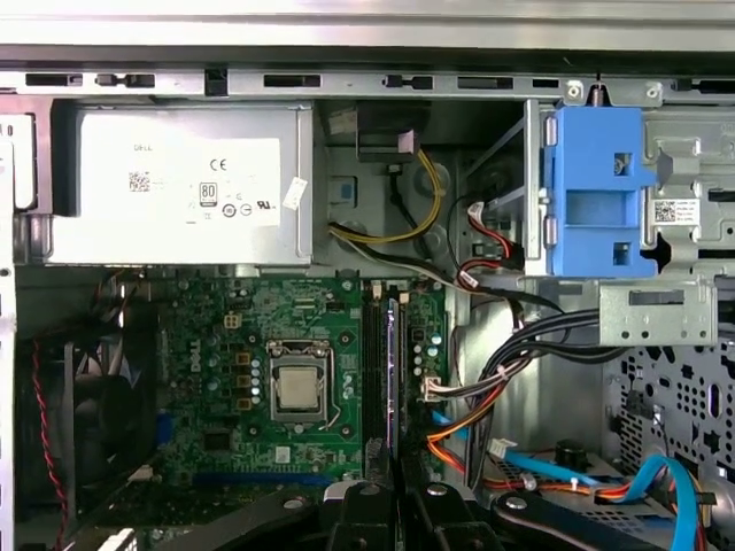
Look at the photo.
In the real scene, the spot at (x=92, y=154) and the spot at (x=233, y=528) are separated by 20.5 centimeters, point to point.
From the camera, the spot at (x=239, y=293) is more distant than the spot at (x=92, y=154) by 14.2 centimeters.
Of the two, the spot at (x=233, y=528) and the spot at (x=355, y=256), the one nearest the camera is the spot at (x=233, y=528).
